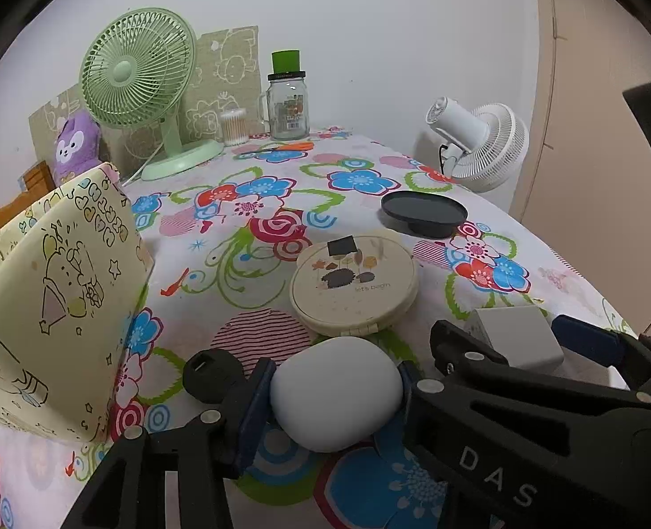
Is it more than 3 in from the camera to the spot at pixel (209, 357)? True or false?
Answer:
True
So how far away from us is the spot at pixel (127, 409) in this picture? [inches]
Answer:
4.1 in
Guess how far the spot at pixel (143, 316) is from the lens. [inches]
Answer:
6.1 in
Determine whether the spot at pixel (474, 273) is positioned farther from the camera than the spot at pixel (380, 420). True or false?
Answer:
True
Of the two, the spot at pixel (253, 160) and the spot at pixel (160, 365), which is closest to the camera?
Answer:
The spot at pixel (160, 365)
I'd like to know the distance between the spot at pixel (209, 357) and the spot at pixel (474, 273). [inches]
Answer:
7.0 in
